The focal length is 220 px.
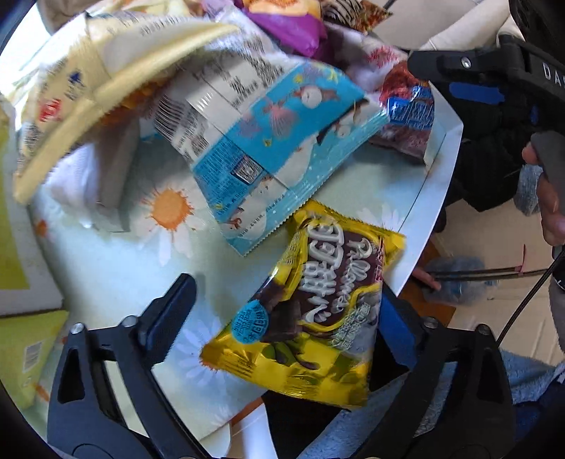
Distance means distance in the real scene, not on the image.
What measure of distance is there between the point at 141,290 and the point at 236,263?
0.064 meters

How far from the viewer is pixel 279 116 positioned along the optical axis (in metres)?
0.081

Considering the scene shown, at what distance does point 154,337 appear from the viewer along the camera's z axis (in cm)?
6.1

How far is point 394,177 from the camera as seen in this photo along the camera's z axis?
16.1cm

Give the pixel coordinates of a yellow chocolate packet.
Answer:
[307, 317]

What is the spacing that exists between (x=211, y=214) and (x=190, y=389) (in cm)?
12.0

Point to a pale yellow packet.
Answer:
[88,81]

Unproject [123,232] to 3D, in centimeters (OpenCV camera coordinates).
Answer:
(-10.1, 1.0, 11.1)

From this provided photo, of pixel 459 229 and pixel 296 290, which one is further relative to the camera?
pixel 459 229

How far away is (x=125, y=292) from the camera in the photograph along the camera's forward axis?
0.341 ft

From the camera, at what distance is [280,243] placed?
0.130m

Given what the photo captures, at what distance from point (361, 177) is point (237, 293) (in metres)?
0.118

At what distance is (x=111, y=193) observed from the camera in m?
0.106

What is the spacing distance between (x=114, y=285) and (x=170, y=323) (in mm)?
66

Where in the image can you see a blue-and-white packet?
[268,148]

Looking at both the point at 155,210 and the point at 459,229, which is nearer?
the point at 155,210

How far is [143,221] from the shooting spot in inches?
4.55

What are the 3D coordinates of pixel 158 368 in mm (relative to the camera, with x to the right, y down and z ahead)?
(-81, 97, 98)

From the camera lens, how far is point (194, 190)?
126mm

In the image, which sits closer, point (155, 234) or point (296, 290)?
point (296, 290)
